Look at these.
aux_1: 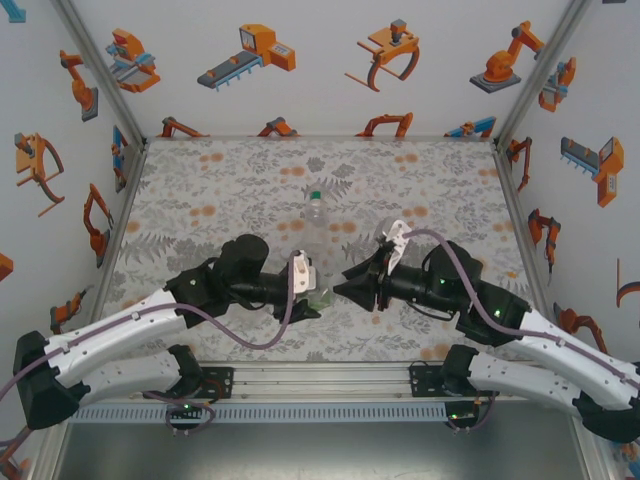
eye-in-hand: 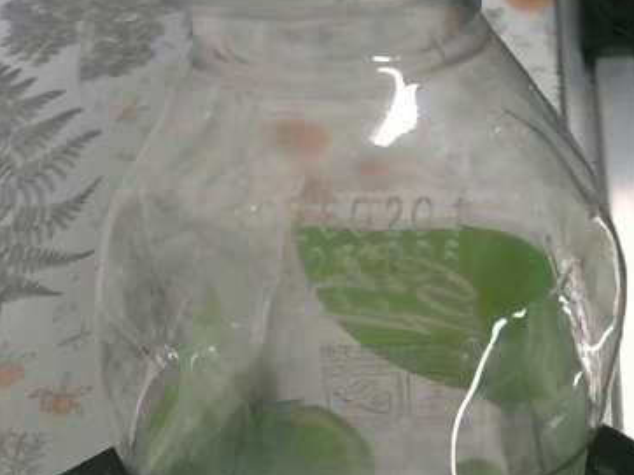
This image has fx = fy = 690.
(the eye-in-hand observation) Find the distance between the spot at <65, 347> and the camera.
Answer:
14.5 inches
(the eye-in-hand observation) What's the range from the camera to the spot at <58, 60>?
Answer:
17.0 inches
